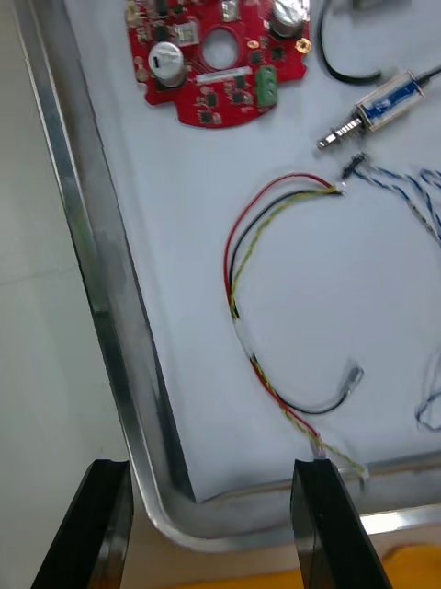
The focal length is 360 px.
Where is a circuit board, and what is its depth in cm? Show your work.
Pixel: (257, 70)
Opposite edges: (133, 63), (303, 63)
Apparent size = 303 - 133 = 170 px
Actual size ~ 8.8 cm
Depth = focal length * actual size / apparent size = 360 * 8.8 / 170 = 18.6 cm
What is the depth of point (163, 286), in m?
0.21
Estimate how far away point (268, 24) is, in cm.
17.6
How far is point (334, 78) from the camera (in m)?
0.19
